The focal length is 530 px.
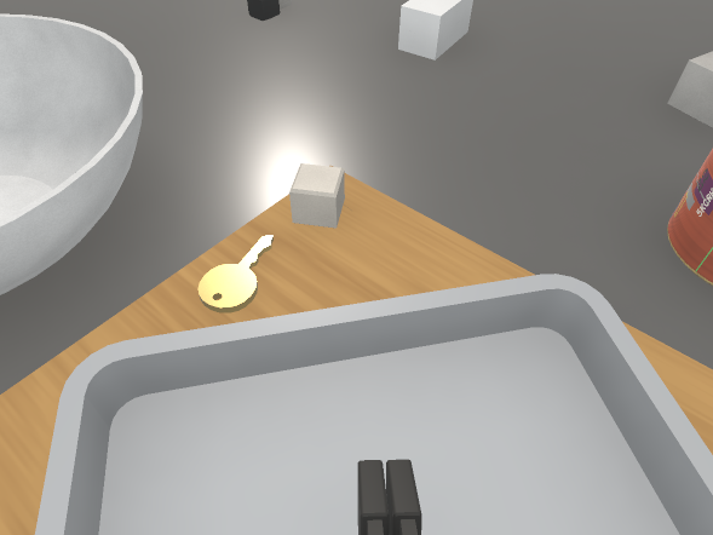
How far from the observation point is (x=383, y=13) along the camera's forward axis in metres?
0.427

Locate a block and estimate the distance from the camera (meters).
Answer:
(435, 19), 0.356 meters

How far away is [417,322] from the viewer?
0.196 metres

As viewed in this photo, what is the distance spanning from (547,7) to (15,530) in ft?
1.585

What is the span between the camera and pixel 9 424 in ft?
0.619

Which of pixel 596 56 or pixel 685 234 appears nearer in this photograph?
pixel 685 234

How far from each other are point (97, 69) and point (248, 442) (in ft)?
0.662

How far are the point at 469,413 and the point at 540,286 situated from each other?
0.054 meters

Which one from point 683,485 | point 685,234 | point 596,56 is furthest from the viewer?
point 596,56

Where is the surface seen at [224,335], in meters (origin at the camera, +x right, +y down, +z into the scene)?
(-0.045, 0.024, 0.182)

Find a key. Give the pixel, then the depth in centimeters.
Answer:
(233,281), 23.0 centimeters

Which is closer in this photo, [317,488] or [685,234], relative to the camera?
[317,488]

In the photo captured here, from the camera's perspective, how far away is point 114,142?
195 millimetres

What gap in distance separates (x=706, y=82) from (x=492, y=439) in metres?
0.266

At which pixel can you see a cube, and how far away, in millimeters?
[317,195], 243 millimeters

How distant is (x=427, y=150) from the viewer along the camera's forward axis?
0.303m

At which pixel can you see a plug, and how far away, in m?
(268, 1), 0.406 m

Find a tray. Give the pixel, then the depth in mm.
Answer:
(400, 378), 200 mm

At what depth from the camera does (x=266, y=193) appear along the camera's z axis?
0.905 feet

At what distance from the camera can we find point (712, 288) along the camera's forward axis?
0.775ft

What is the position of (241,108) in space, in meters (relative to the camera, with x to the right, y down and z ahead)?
(-0.072, -0.100, 0.330)

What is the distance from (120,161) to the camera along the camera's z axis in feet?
0.670
